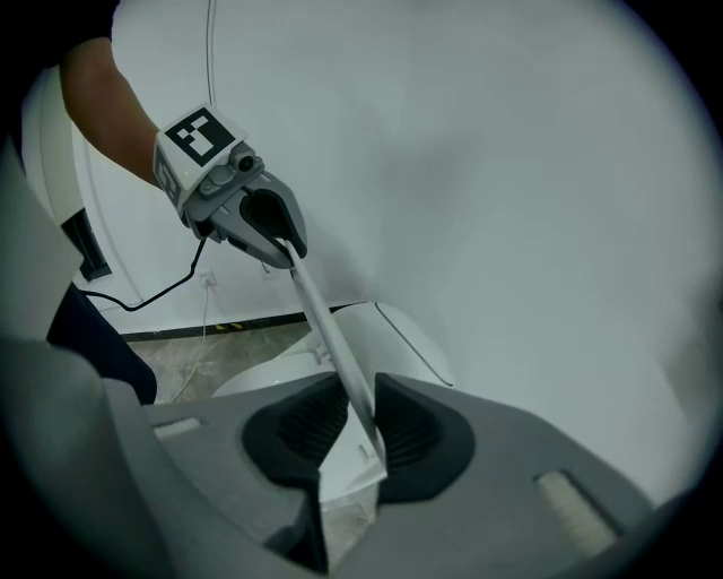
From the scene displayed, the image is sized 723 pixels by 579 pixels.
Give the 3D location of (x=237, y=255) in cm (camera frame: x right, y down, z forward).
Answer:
(-60.3, -16.4, 71.0)

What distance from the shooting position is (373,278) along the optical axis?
1.088 meters

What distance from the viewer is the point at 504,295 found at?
1.166 ft

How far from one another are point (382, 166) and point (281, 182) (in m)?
0.700

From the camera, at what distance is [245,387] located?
14.84 inches

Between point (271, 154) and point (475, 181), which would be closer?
point (475, 181)

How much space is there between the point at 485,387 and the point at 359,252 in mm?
837

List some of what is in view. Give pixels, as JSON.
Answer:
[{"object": "lid", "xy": [327, 335]}]

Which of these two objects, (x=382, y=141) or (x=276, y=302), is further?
(x=276, y=302)

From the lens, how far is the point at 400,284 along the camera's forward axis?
806 mm

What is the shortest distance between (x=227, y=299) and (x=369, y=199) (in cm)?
93.8

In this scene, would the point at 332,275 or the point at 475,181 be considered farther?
the point at 332,275

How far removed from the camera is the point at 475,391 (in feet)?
1.433

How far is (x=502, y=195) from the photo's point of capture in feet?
1.038

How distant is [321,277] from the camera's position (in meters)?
0.972

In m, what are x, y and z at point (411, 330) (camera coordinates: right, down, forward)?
(0.108, 0.092, 0.362)

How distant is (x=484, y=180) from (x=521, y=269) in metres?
0.250

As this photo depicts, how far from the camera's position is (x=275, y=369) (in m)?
0.429
